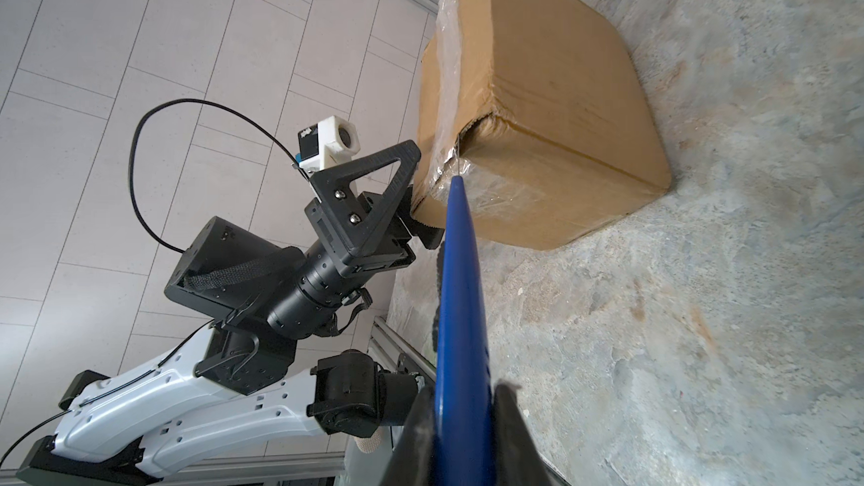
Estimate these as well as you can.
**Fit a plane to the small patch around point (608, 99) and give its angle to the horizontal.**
86 degrees

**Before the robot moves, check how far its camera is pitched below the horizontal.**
24 degrees

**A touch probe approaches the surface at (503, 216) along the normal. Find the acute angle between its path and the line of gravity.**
89 degrees

